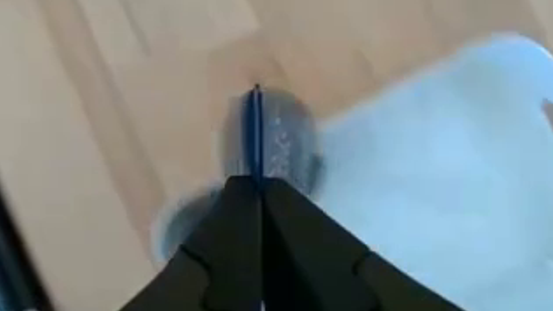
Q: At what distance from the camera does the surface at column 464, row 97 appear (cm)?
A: 33.3 cm
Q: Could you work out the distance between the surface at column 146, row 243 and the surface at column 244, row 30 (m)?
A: 0.142 m
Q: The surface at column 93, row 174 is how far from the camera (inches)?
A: 13.4 in
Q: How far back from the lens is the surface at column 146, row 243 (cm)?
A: 34.7 cm
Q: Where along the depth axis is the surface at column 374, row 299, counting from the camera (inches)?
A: 2.6 in
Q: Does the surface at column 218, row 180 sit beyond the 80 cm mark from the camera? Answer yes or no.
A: No
